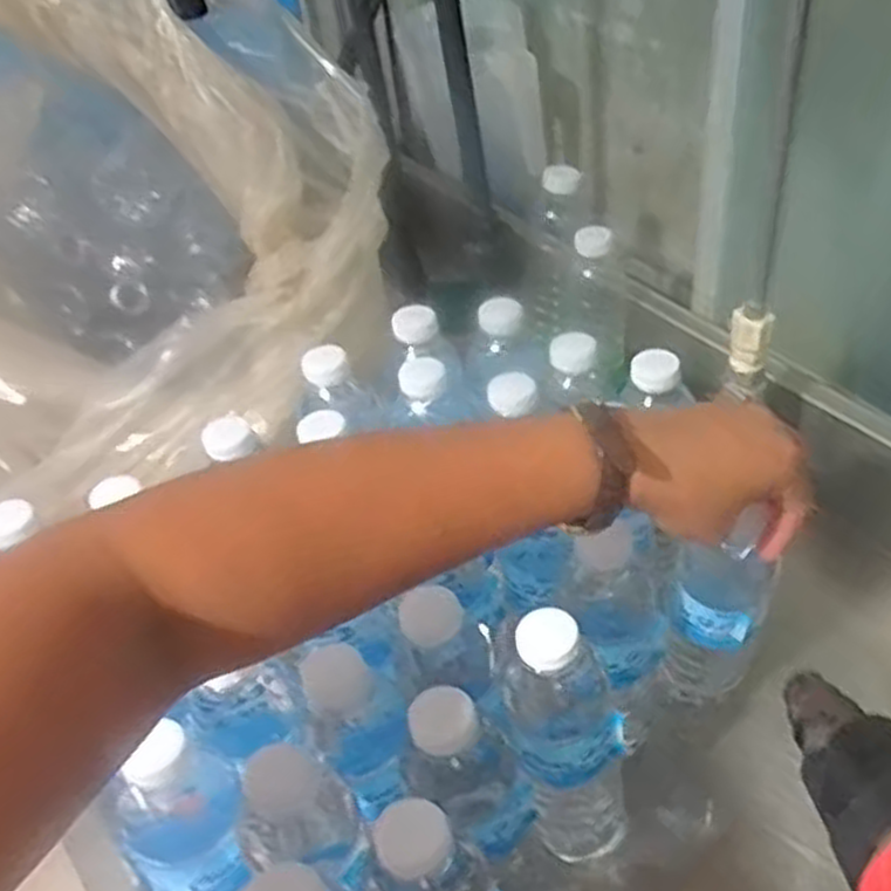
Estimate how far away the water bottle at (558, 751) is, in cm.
52.4
